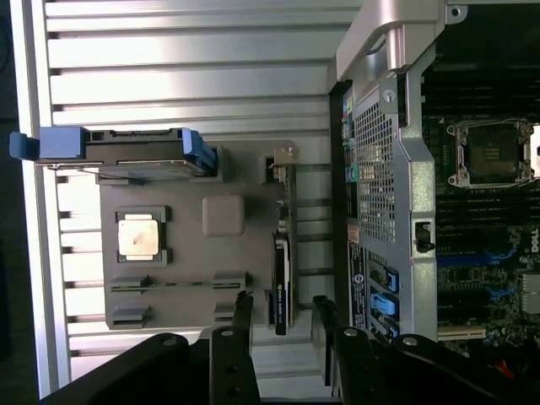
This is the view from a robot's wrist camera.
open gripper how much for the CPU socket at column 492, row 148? around 3 inches
